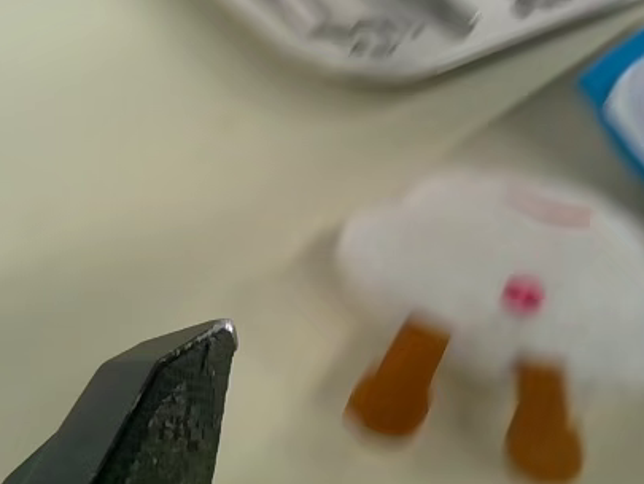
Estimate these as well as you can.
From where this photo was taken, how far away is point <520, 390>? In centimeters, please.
I'd estimate 13.7 cm.
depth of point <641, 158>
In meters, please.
It's about 0.209 m away.
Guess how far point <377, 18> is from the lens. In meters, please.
0.312 m.
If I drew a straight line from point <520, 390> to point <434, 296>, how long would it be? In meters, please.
It comes to 0.033 m.
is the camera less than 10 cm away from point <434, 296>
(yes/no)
No
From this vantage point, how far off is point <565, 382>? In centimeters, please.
13.6 cm.
